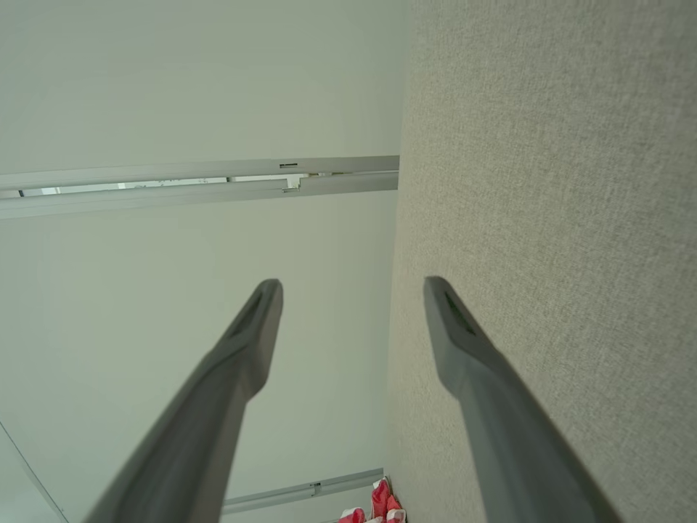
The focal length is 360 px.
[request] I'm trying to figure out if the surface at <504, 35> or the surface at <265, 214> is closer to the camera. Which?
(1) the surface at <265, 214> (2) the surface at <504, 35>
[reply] 2
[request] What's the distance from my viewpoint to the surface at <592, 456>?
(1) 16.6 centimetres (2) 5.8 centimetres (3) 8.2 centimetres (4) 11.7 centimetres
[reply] 1
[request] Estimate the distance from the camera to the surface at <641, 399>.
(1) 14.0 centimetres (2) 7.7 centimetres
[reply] 1
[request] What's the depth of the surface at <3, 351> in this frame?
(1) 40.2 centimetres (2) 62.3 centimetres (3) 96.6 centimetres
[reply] 2
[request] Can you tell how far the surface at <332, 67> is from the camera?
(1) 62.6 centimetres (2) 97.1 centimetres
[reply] 1
